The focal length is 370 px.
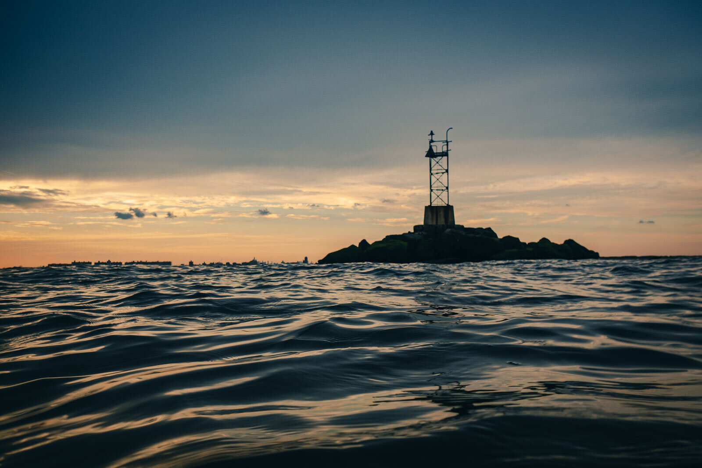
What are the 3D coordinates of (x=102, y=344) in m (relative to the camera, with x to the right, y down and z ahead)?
(-2.77, 1.23, 4.16)

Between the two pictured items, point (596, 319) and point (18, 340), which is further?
point (596, 319)

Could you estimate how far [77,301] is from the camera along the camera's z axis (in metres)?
8.03

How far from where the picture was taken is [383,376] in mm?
2848

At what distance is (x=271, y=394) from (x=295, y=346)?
4.58ft

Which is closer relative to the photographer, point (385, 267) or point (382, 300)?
point (382, 300)

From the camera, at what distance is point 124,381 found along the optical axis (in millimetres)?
2873

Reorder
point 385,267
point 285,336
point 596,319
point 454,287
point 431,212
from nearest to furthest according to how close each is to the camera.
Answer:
point 285,336
point 596,319
point 454,287
point 385,267
point 431,212

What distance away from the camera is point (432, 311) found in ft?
20.1

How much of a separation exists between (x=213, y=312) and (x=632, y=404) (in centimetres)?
590

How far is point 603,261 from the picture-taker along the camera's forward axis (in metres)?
33.6

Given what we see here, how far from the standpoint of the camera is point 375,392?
2.49 meters

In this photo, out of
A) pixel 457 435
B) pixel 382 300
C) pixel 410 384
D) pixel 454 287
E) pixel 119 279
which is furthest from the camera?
pixel 119 279

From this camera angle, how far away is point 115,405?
7.76 ft

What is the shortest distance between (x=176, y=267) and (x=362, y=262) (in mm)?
17477

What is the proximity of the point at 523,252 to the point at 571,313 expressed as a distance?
34606mm

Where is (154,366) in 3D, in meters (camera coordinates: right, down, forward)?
(-1.74, 1.17, 3.31)

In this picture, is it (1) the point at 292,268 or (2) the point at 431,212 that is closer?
(1) the point at 292,268

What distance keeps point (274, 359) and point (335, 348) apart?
0.64m

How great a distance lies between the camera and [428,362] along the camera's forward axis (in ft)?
10.5

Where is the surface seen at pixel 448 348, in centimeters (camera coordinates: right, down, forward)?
(94, 111, 361)

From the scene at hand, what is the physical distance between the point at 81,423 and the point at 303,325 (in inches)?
119

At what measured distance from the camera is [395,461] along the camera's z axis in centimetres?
152
